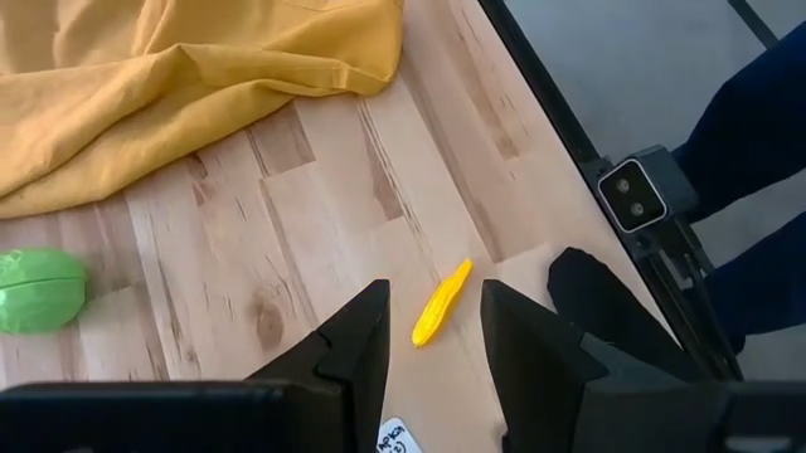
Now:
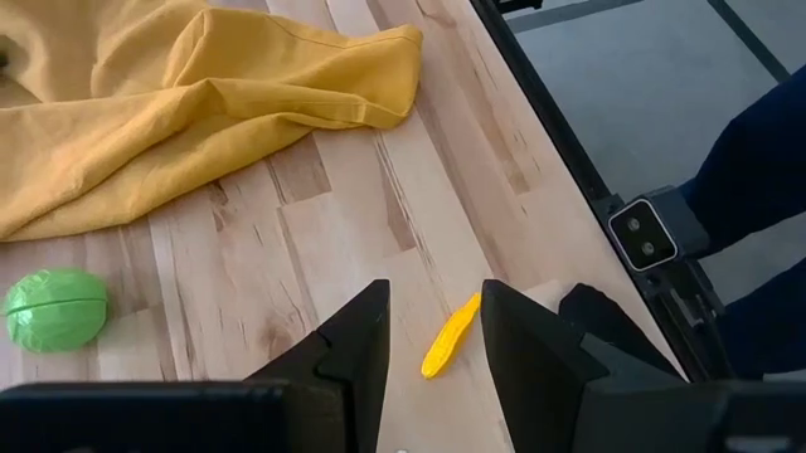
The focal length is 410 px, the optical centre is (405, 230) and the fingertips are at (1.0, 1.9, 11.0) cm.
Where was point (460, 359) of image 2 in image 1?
[451, 325]
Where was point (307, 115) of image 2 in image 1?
[287, 82]
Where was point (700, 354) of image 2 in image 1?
[689, 315]
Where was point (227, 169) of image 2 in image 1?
[205, 140]
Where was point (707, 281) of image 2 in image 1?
[695, 239]
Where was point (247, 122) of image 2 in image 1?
[224, 91]
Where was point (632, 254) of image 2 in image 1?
[621, 216]
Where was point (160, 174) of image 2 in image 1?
[134, 147]
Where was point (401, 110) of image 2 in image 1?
[384, 74]
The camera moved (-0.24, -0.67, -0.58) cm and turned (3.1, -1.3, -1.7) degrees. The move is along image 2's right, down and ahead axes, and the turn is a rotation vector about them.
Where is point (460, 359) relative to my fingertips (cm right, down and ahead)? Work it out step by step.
Match in image 1: (451, 325)
Lens distortion: small
Corrected for the turn = (451, 325) rotated by (-3.1, 1.3, 1.7) degrees = (458, 350)
Disparity in y = 350 − 359 = -9 px, too small to triangulate
Depth by eye ≈ 27.2 cm
Right of the camera = (x − centre x) × depth / focal length = (460 − 405) × 27.2 / 410 = 3.6 cm
Down from the camera = (y − centre y) × depth / focal length = (359 − 230) × 27.2 / 410 = 8.6 cm
From the fingertips = (right, down, depth) − fingertips = (3.6, 8.6, 27.2) − (1.0, 1.9, 11.0) = (2.6, 6.7, 16.2) cm
Between the fingers? no
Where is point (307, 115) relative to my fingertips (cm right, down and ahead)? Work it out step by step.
Match in image 1: (287, 82)
Lens distortion: small
Corrected for the turn = (287, 82) rotated by (-3.1, 1.3, 1.7) degrees = (303, 104)
Disparity in y = 104 − 115 = -11 px
Pixels from centre = 104 − 230 = -126 px
Depth = (focal length × move down − pixels from centre × move ahead) / disparity = (410 × (-0.67) − (-126) × (-0.58)) / (-11) = (-274.7 − 73.08) / (-11) = -347.78 / (-11) = 31.6 cm
Right of the camera = (x − centre x) × depth / focal length = (307 − 405) × 31.6 / 410 = -7.6 cm
Down from the camera = (y − centre y) × depth / focal length = (115 − 230) × 31.6 / 410 = -8.9 cm
From the fingertips = (right, down, depth) − fingertips = (-7.6, -8.9, 31.6) − (1.0, 1.9, 11.0) = (-8.6, -10.8, 20.6) cm
Between the fingers? no
